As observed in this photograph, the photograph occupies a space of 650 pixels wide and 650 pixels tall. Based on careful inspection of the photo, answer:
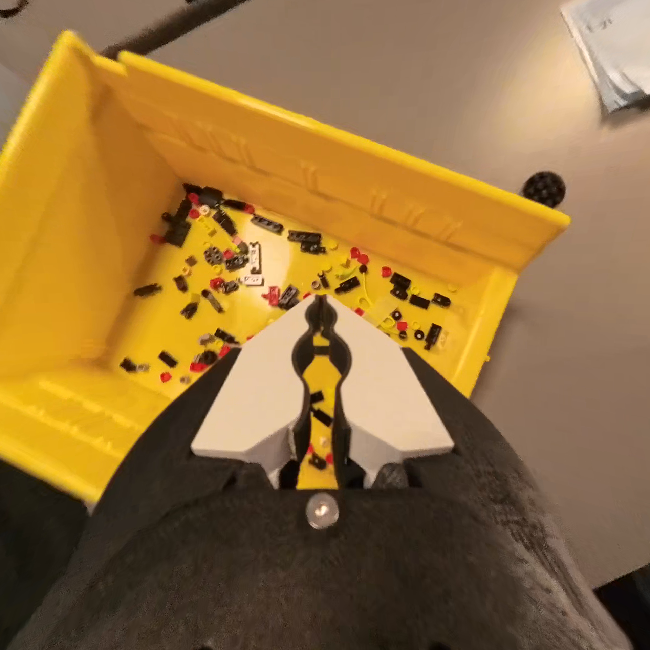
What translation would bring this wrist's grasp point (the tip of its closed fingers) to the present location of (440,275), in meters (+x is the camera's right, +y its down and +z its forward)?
(0.093, -0.025, 0.068)

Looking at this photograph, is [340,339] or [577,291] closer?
[340,339]

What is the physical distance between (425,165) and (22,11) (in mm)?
431

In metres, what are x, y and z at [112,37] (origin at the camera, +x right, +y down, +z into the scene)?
(-0.201, -0.272, 0.258)

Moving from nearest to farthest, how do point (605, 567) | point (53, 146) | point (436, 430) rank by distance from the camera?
point (436, 430), point (53, 146), point (605, 567)

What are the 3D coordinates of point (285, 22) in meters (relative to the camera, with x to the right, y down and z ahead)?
(-0.036, -0.277, 0.250)

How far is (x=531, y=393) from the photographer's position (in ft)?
0.729

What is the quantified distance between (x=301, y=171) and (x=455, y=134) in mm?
160

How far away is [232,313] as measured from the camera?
23.5cm

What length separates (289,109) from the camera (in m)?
0.245

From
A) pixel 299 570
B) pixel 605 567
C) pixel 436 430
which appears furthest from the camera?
pixel 605 567

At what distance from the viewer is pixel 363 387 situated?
0.266 ft

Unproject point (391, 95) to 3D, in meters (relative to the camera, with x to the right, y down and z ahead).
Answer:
(0.059, -0.203, 0.241)

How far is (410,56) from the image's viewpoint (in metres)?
0.242

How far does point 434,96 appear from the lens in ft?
0.785

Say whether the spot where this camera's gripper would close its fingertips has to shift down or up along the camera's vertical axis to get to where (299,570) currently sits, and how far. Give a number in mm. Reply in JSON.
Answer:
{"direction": "down", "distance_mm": 54}

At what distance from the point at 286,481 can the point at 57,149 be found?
0.253 metres

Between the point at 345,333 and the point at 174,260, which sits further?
the point at 174,260

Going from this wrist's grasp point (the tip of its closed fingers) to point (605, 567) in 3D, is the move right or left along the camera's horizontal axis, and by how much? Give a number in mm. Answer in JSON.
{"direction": "right", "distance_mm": 217}

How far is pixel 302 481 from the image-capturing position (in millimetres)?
205

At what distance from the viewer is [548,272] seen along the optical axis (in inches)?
8.91

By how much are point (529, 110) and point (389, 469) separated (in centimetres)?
32.1

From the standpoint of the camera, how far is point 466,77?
0.238 metres

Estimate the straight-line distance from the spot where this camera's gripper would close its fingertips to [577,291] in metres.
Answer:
0.220

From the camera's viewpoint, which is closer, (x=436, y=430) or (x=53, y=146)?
(x=436, y=430)

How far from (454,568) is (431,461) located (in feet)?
0.069

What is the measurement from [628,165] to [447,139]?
0.150 meters
